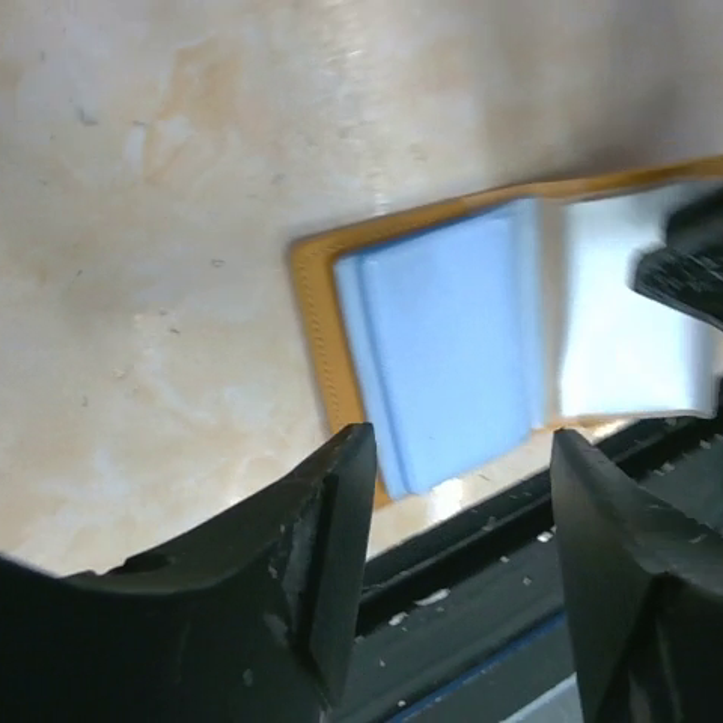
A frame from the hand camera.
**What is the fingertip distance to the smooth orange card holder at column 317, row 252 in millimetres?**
78 millimeters

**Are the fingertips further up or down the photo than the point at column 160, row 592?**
up

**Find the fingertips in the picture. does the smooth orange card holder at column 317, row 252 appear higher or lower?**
higher

